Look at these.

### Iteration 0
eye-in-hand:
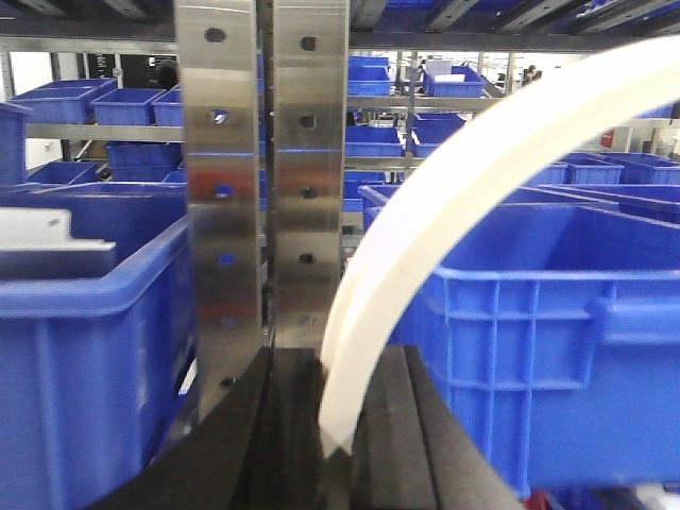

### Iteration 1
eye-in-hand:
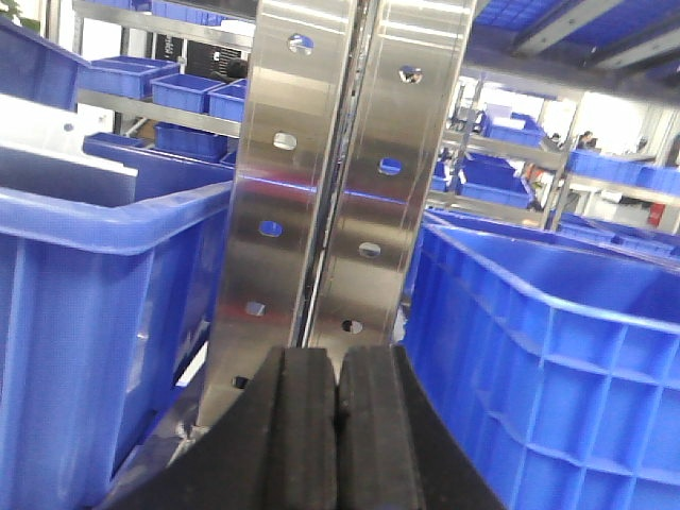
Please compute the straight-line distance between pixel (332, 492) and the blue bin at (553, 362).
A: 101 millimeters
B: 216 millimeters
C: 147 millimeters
B
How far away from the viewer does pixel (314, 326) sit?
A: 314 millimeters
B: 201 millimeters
A
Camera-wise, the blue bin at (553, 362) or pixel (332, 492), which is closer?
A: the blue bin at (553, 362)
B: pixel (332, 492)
B
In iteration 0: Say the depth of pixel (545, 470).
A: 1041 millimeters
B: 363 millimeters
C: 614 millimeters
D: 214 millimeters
B
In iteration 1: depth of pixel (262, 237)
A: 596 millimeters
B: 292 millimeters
B
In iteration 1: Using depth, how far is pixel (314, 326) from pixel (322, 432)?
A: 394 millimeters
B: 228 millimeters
B
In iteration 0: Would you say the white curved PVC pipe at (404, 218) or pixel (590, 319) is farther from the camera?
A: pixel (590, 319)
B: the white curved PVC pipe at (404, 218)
A
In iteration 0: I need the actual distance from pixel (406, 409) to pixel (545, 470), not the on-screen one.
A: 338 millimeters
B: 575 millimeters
A
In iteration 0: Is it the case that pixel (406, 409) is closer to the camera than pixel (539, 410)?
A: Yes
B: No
A
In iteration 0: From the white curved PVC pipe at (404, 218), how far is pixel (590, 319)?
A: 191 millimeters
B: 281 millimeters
B
